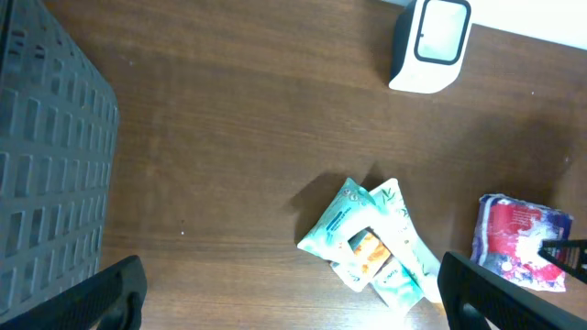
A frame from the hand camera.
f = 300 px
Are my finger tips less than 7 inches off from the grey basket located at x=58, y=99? nope
